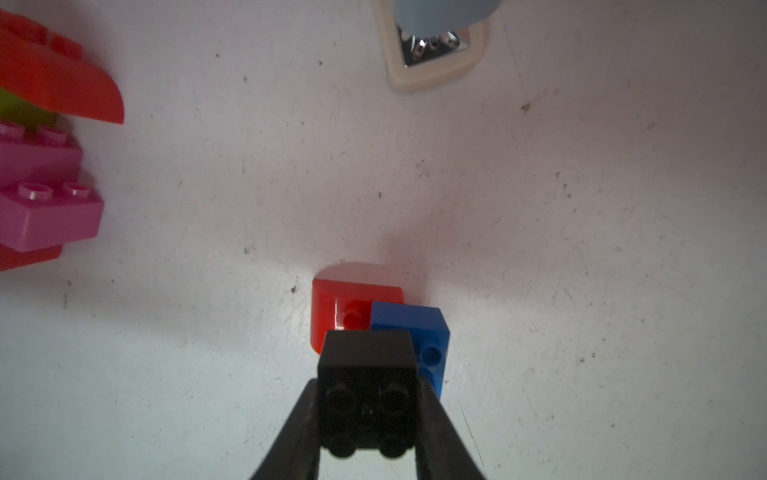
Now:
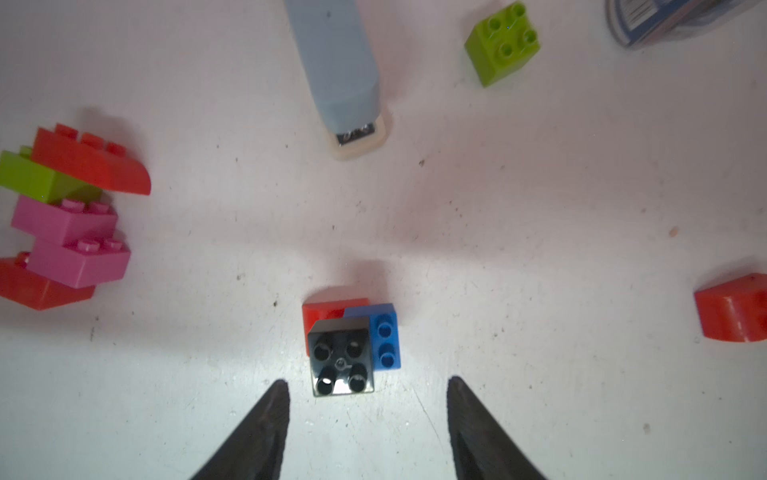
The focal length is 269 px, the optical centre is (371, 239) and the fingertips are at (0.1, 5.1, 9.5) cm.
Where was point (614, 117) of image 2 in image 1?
out of view
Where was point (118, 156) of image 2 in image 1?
[71, 58]
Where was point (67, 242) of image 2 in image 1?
[3, 184]
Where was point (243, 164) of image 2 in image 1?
[255, 87]
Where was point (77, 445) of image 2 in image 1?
[63, 419]
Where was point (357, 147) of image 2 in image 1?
[430, 73]
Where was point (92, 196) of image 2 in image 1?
[41, 118]
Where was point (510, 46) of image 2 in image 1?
out of view
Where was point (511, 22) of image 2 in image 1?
out of view
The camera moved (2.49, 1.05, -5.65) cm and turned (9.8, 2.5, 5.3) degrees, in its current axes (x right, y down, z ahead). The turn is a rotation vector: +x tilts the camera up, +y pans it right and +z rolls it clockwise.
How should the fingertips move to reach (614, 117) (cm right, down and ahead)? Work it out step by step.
In image 1: out of view, so can't triangulate
Depth ≈ 19.3 cm
Right of the camera ≈ 17.5 cm
Down from the camera ≈ -8.2 cm
Offset = (right, down, depth) - fingertips = (17.5, -8.2, 19.3) - (0.1, 5.1, 9.5) = (17.4, -13.3, 9.8) cm
Between the fingers? no
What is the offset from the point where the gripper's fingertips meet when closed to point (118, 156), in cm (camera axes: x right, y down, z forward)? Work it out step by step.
In image 1: (71, 58)
Lens distortion: small
With the camera's turn undone = (71, 58) rotated by (-9.8, -2.5, -5.3) degrees = (58, 138)
Disparity in x = 58 - 118 = -60 px
Pixels from centre = 58 - 371 = -313 px
Depth = (focal length · move right - pixels from centre · move ahead) / disparity = (269 · 2.49 - (-313) · (-5.65)) / (-60) = (669.81 - 1768.45) / (-60) = -1098.64 / (-60) = 18.3 cm
Right of the camera ≈ -17.2 cm
Down from the camera ≈ -5.3 cm
Offset = (right, down, depth) - fingertips = (-17.2, -5.3, 18.3) - (0.1, 5.1, 9.5) = (-17.3, -10.4, 8.8) cm
Between the fingers? no
